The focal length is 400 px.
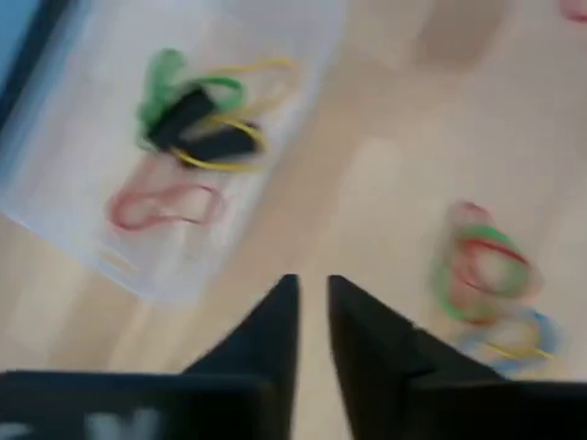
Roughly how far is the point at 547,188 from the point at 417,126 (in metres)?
0.095

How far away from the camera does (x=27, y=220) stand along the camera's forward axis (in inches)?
11.60

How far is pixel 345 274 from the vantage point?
0.925ft

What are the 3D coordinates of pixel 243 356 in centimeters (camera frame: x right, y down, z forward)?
(-0.8, 2.2, 6.2)

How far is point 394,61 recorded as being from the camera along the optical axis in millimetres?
283

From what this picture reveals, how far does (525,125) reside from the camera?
27.8cm

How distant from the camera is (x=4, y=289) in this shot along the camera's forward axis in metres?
0.295

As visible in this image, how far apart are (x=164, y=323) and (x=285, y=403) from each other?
0.824 feet

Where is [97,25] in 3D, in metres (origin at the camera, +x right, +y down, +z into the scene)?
(-0.151, -0.150, 0.293)

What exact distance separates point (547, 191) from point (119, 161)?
0.993 ft

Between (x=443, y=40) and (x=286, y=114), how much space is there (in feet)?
0.389

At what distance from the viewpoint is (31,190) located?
29.5 cm

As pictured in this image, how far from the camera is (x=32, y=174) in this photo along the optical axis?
29.5 cm

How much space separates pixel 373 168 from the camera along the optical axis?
282 mm
